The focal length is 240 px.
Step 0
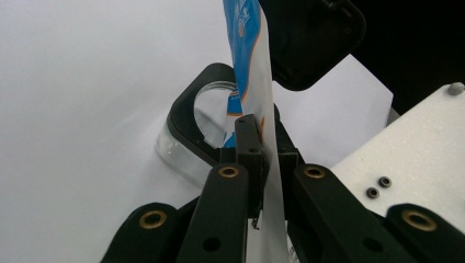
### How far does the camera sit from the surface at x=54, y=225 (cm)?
It's roughly 17.6 cm from the lens.

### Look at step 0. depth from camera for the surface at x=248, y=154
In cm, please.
The surface at x=248, y=154 sits about 8.3 cm away.

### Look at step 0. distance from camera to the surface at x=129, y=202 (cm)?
It's 20.1 cm away.

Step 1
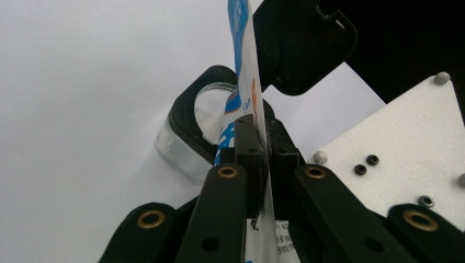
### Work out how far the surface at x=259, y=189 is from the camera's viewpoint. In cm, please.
Roughly 8.5 cm.

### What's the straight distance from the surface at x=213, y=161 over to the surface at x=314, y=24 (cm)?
Around 12.3 cm, point to point.

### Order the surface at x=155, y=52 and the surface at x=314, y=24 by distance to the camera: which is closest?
Going with the surface at x=314, y=24.

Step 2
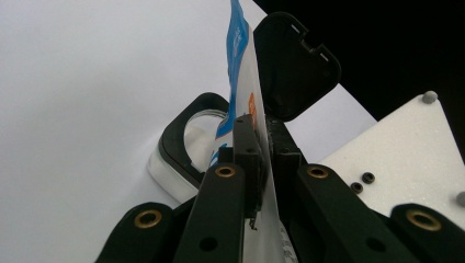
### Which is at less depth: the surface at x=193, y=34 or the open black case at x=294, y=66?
The open black case at x=294, y=66 is nearer.

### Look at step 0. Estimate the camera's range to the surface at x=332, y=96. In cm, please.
Roughly 36.2 cm from the viewpoint.

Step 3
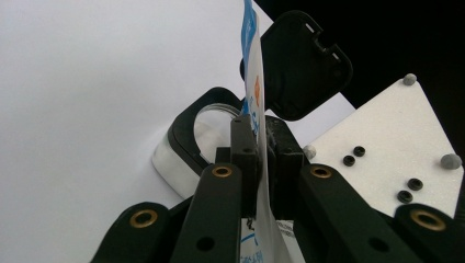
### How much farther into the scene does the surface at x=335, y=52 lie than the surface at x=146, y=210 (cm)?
Depth difference is 11.5 cm.

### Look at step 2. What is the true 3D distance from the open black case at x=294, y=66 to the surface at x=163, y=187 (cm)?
16.2 cm or so.

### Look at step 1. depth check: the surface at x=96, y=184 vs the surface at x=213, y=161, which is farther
The surface at x=96, y=184 is the farther one.

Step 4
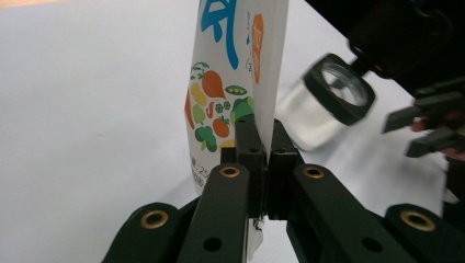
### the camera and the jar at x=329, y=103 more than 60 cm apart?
No

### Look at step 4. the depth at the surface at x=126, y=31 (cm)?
The surface at x=126, y=31 sits about 27.3 cm away.

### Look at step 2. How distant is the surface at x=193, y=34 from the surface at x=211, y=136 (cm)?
It comes to 15.5 cm.

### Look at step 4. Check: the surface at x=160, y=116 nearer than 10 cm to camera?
No

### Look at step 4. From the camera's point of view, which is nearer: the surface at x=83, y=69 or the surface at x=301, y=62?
The closer one is the surface at x=83, y=69.

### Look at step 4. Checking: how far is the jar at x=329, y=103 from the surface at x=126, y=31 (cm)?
I get 23.7 cm.

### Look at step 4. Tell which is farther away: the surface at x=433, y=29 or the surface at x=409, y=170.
Farther: the surface at x=409, y=170

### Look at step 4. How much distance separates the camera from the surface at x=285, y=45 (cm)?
Maybe 39.8 cm.

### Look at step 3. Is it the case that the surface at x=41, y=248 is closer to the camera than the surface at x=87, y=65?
Yes

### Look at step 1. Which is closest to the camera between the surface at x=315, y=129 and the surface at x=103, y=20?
That's the surface at x=103, y=20.

